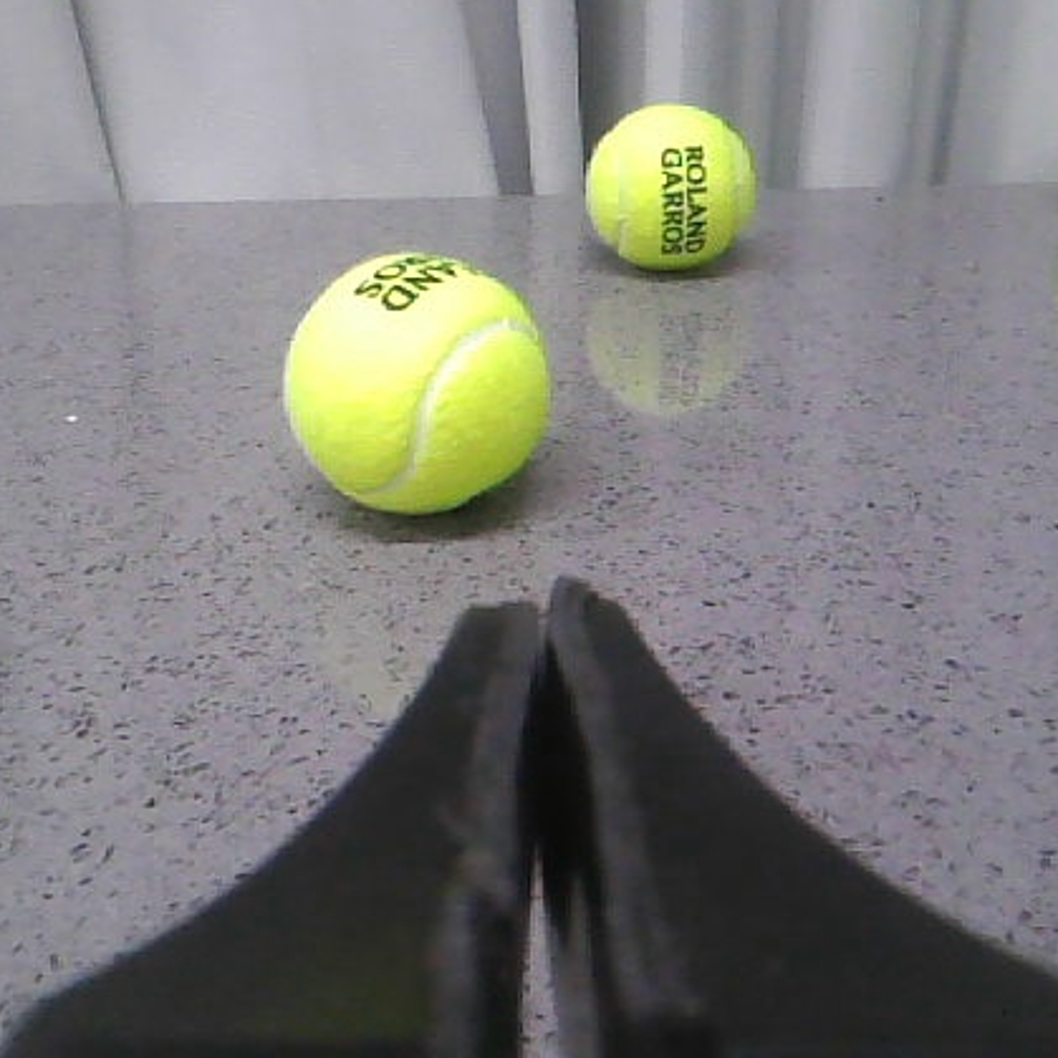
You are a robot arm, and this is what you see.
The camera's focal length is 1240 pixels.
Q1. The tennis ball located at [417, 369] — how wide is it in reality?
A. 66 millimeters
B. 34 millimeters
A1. A

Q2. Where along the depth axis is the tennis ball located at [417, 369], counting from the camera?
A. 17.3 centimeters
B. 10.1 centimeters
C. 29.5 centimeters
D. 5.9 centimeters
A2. C

